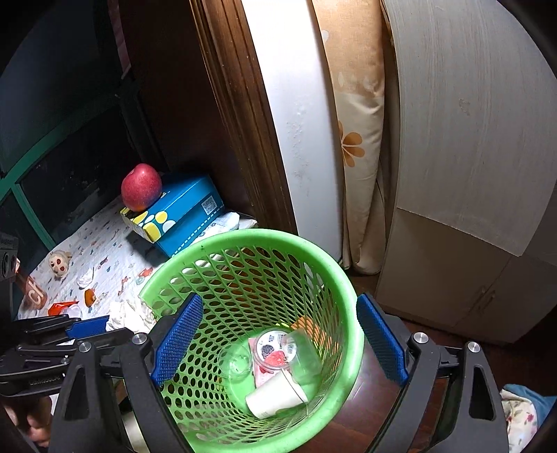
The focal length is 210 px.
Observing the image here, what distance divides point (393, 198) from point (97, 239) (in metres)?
1.047

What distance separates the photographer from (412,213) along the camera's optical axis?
414 mm

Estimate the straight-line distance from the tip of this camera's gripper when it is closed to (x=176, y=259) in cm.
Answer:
20.1

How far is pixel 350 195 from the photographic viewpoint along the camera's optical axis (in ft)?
1.987

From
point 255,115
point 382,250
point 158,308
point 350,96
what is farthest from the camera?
point 382,250

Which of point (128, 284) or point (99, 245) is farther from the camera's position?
point (99, 245)

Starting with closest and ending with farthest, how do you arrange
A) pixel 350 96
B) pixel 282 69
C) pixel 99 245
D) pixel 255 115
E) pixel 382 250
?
pixel 255 115
pixel 282 69
pixel 350 96
pixel 99 245
pixel 382 250

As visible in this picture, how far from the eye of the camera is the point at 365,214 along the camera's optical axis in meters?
0.637

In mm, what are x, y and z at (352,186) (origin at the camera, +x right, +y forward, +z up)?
(212, 578, 144)

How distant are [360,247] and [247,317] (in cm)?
55.4

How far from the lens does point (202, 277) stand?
300mm

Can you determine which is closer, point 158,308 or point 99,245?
point 158,308

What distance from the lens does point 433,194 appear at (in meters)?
0.348

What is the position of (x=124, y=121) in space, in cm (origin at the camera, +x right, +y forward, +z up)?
(-66.7, 65.0, 50.4)

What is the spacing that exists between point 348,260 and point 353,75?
0.698 meters

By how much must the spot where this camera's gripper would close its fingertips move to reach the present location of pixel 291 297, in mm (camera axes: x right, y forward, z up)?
(21, 194, -57)

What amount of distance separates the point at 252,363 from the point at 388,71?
71.2cm

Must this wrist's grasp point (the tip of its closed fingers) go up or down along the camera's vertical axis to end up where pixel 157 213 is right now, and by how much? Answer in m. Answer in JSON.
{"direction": "up", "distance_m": 0.075}

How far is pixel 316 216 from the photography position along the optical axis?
1.984 ft

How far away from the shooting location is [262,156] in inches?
13.06

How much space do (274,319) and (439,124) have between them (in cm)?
47.3

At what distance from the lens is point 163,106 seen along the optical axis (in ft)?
1.075

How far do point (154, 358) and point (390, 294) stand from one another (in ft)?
2.453

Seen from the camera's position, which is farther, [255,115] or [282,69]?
[282,69]

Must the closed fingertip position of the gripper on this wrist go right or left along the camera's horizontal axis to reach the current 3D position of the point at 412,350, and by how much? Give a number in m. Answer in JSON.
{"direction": "right", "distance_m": 0.054}

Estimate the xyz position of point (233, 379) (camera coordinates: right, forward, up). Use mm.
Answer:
(-87, 348, -279)

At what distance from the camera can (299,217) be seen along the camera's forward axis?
1.727 feet
